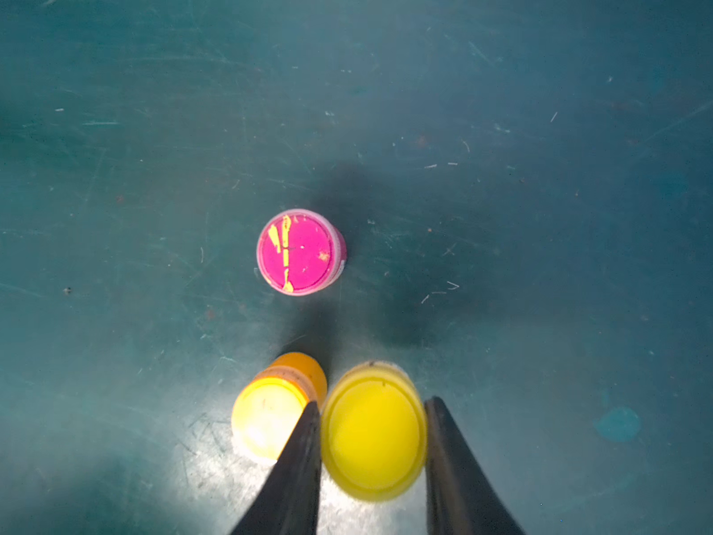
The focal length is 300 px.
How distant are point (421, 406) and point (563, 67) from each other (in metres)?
0.174

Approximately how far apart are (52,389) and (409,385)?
7.82 inches

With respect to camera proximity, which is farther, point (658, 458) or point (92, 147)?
point (92, 147)

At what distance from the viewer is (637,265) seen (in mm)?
145

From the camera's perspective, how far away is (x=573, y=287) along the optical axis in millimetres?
148

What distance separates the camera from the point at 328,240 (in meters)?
0.124

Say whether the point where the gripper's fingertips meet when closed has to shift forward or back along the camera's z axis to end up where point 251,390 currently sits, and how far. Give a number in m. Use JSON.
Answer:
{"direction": "forward", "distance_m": 0.029}

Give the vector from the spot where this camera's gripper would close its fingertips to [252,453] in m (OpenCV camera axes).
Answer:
(-0.046, 0.024, 0.029)

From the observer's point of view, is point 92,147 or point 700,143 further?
point 92,147

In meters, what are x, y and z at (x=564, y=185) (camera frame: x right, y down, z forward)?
(0.107, -0.040, 0.148)

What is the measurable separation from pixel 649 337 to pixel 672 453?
0.172 ft

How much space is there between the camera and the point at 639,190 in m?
0.145

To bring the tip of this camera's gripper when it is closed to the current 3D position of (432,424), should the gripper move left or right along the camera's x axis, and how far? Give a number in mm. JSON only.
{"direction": "right", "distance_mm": 17}

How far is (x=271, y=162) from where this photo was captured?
6.38 inches

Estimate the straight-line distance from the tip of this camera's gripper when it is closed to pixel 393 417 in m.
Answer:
0.012

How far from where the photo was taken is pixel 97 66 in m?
0.171

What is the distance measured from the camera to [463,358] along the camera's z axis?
15.2 centimetres

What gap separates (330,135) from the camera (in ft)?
0.522

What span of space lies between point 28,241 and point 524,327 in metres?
0.272

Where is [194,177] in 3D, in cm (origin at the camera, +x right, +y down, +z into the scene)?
(-8.8, -4.6, 16.6)

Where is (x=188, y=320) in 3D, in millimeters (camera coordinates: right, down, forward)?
(-89, 26, 166)

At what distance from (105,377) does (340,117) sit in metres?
0.181

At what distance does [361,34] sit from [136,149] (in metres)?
0.138

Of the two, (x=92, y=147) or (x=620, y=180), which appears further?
(x=92, y=147)

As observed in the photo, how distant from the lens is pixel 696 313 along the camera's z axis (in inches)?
5.59
